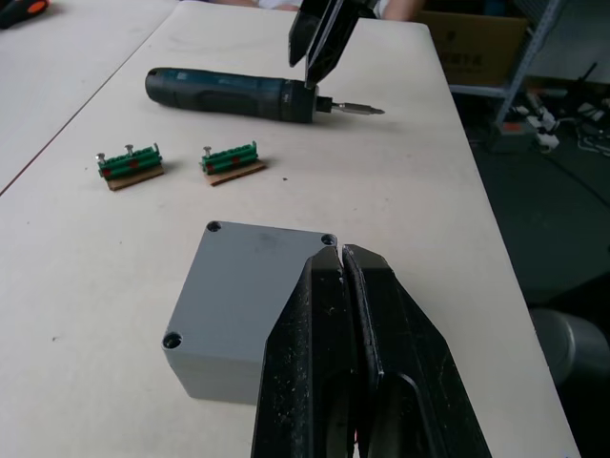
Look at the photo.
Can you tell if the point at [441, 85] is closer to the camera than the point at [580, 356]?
no
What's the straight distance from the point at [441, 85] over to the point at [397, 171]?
18.4 centimetres
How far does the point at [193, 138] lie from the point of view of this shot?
34.5 centimetres
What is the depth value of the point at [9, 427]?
17.9 centimetres
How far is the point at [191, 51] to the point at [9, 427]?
43.1 centimetres
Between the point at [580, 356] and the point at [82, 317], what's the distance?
39.8 centimetres
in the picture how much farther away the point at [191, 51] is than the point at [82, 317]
24.7 centimetres
